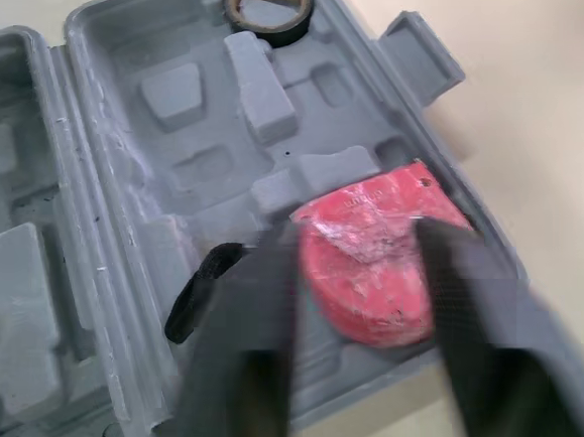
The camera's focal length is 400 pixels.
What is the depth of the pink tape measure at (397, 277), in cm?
13.6
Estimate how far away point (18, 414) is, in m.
0.120
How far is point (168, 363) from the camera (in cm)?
12.4
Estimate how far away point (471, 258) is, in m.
0.076
